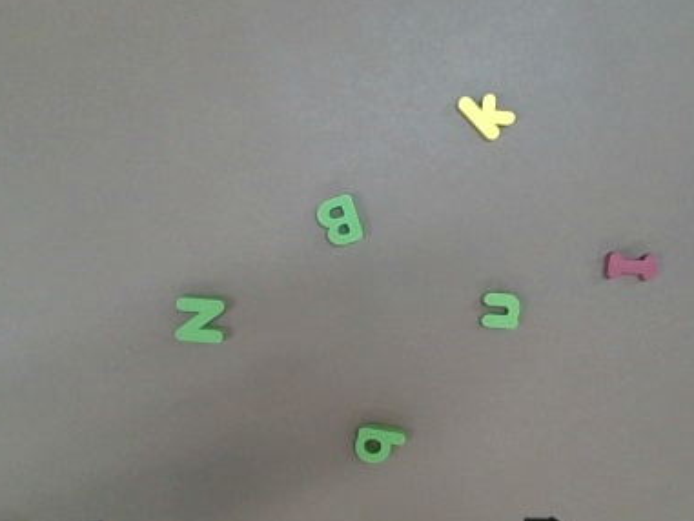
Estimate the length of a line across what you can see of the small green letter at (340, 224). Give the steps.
True size ≈ 3.1 cm
Edge pixels: (332, 200), (347, 245)
Size in pixels = √((347 − 332)² + (245 − 200)²) = 47 px
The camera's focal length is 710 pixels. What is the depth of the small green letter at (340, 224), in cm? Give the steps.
Distance = focal length × true size / size in pixels = 710 × 3.1 / 47 = 46.8 cm
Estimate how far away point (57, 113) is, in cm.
45.2
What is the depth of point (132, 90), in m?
0.450
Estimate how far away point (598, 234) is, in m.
0.462
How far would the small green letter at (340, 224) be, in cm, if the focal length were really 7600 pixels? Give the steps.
Distance = focal length × true size / size in pixels = 7600 × 3.1 / 47 = 501.3 cm
